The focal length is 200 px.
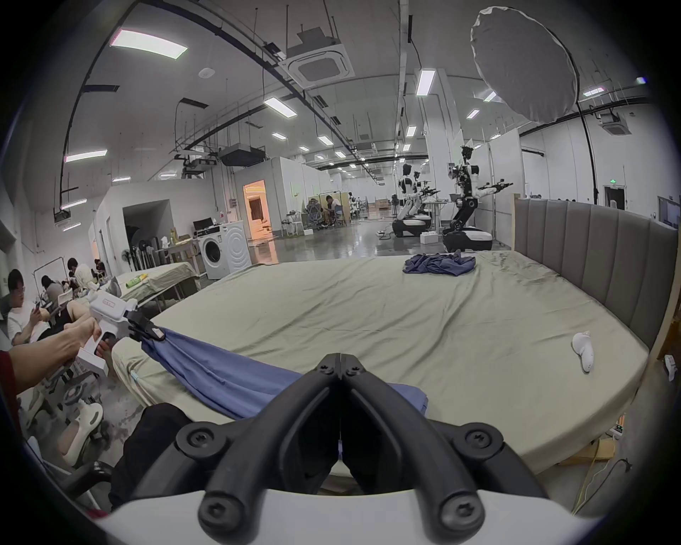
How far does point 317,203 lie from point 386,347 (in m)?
7.015

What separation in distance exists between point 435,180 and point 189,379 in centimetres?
658.7

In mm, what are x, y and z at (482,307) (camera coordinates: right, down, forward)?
(442, 108, 520)

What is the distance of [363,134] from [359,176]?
206.5cm

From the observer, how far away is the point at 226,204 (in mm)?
6791

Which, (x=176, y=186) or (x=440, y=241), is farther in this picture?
(x=176, y=186)

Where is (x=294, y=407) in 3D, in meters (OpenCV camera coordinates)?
(-0.018, 0.052, 0.066)

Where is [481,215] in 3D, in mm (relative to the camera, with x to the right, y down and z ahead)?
(2805, -1149, 3288)

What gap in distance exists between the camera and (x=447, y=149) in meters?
4.731

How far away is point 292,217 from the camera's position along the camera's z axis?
6976mm

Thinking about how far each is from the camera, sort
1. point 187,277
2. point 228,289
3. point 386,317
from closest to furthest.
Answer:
point 386,317 → point 228,289 → point 187,277

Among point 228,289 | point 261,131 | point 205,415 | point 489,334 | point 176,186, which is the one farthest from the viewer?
point 261,131

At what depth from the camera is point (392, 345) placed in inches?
17.62

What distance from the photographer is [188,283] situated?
1.641 meters

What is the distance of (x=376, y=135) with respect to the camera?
7.010 metres

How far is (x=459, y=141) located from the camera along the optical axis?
9.147 ft

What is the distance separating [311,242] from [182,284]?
363.4 centimetres

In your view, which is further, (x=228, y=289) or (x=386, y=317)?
(x=228, y=289)

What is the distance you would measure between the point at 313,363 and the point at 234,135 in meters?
8.708

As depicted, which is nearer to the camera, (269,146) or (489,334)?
(489,334)

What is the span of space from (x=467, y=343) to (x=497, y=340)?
0.083 metres

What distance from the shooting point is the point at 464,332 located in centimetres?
44.1

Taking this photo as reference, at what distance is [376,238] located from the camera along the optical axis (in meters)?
4.340
